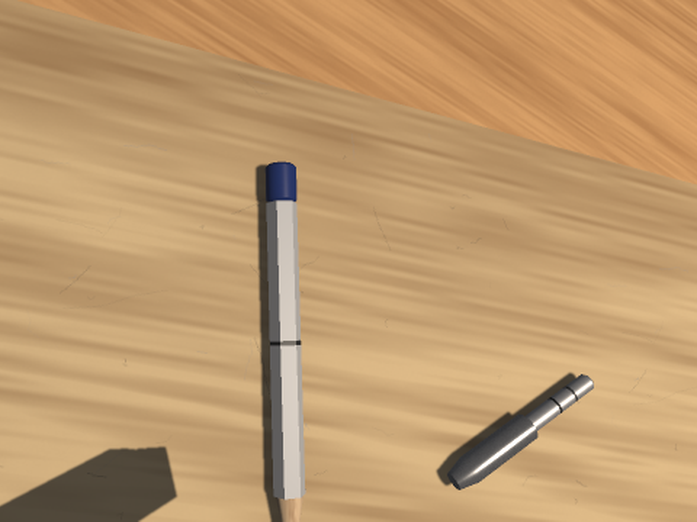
Q: What's nearer the camera in this picture, the plug at (514, 435) or the spot at (132, 490)?
1. the plug at (514, 435)
2. the spot at (132, 490)
A: 2
Q: What's nearer the camera in this picture, the spot at (413, 297) or the spot at (84, 234)?
1. the spot at (413, 297)
2. the spot at (84, 234)
A: 2
Q: What's nearer the camera in this picture, the spot at (298, 115) or the spot at (22, 305)?
1. the spot at (298, 115)
2. the spot at (22, 305)
A: 2
Q: depth from camera for the pencil at (285, 341)
1. 324 millimetres
2. 197 millimetres
3. 120 millimetres
A: 2
Q: Please compute the straight-line distance between the spot at (401, 241) and the pencil at (285, 341).
1. 30 millimetres
2. 56 millimetres
A: 2
Q: From where this photo was taken, how far away is the spot at (401, 241)?
1. 116 millimetres
2. 223 millimetres
A: 2
Q: what is distance of the spot at (506, 161) to the camera
1. 122 millimetres
2. 62 millimetres
3. 239 millimetres
A: 3
Q: Say how far the spot at (506, 161) is from the plug at (514, 435).
1. 185 millimetres
2. 348 millimetres
3. 99 millimetres
A: 3
